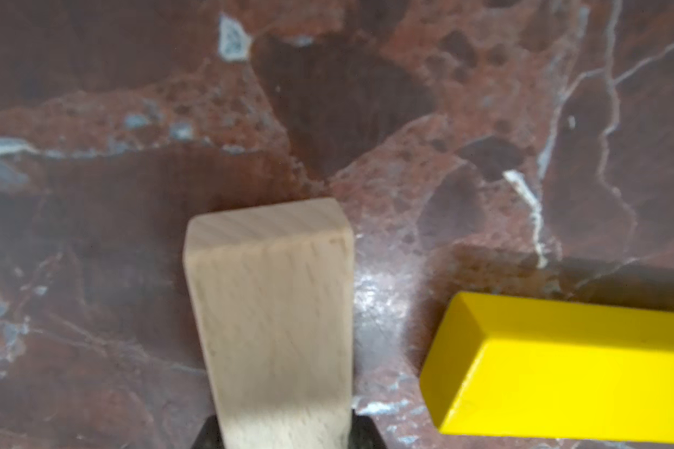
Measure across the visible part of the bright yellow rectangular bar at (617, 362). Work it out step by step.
Physical size ≈ 3.3 cm
Opposite edges: (614, 441), (620, 307)
Apparent size = sqrt((620 - 614)^2 + (441 - 307)^2) = 134 px
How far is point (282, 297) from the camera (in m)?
0.065
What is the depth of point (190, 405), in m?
0.098
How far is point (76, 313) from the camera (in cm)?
8.3
